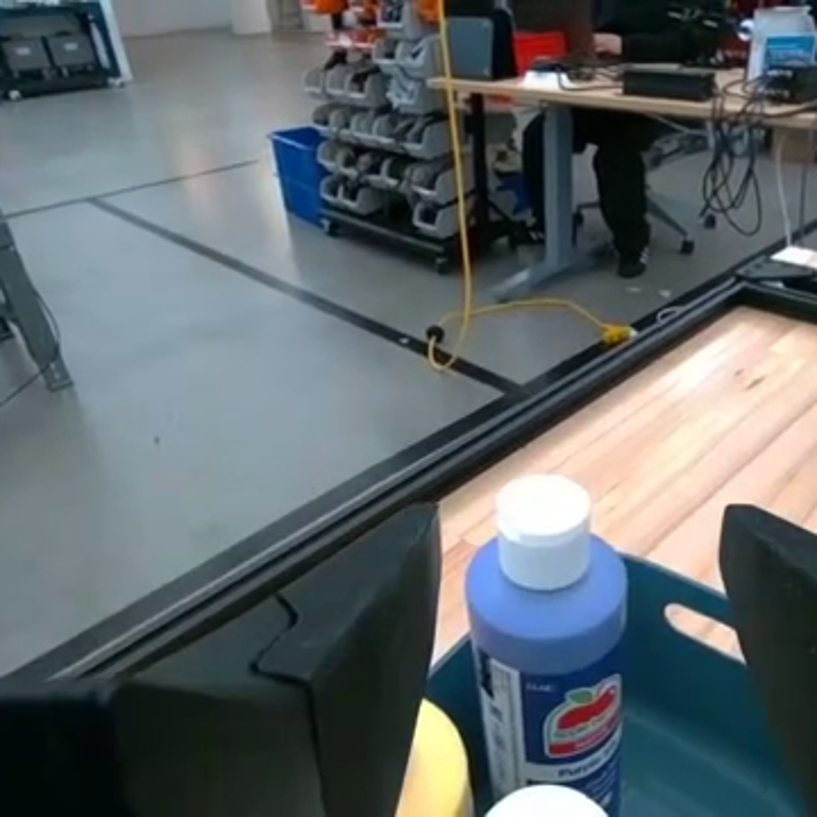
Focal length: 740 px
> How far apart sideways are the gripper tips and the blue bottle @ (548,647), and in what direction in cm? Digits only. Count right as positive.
-0.2
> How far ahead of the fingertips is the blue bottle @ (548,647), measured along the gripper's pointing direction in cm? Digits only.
7.4
